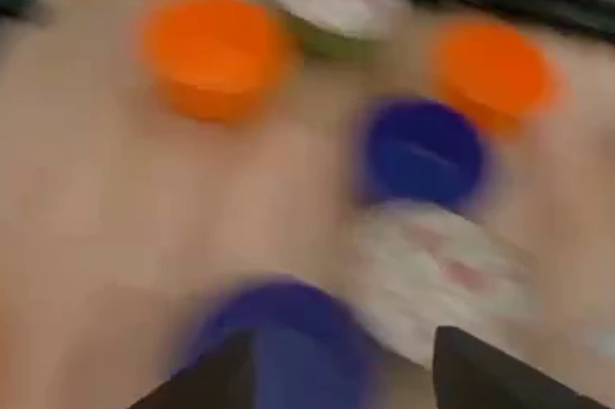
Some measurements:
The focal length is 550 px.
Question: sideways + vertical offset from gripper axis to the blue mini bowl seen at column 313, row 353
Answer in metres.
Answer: 0.003 m left and 0.130 m down

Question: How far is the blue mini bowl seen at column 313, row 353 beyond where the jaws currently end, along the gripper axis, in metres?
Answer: Approximately 0.221 m

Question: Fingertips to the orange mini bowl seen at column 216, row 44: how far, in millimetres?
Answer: Approximately 434 mm

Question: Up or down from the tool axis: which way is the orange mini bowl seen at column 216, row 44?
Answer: Up

